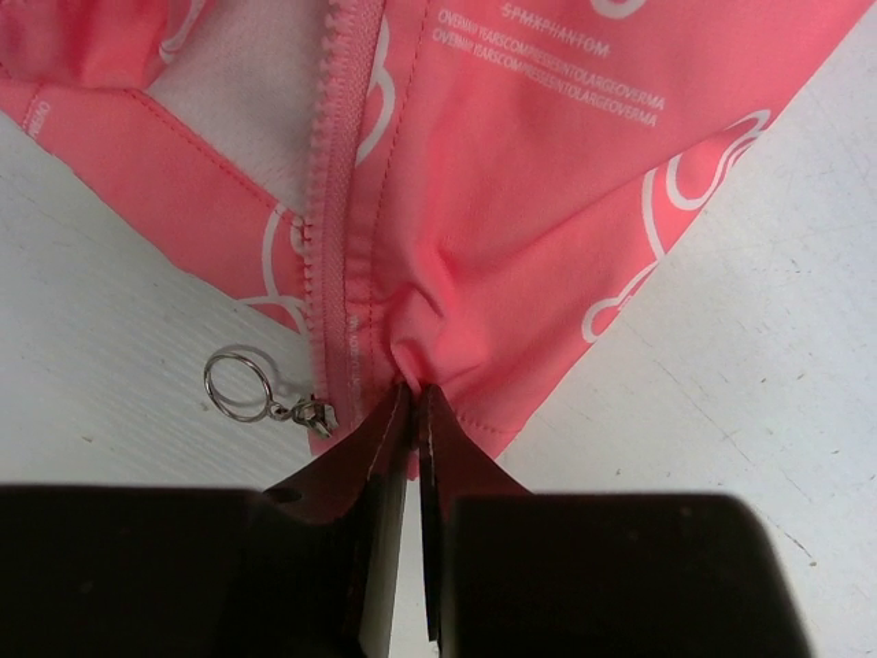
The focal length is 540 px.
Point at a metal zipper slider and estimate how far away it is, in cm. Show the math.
Position in the image: (309, 411)
Opposite edges: (205, 367), (325, 438)
Size in pixels = sqrt((325 - 205)^2 + (438 - 367)^2) = 139 px
Physical size ≈ 3.9 cm
Depth = focal length * physical size / size in pixels = 540 * 3.9 / 139 = 15.2 cm
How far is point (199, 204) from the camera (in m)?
0.12
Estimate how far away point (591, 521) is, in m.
0.03
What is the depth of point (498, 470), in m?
0.09
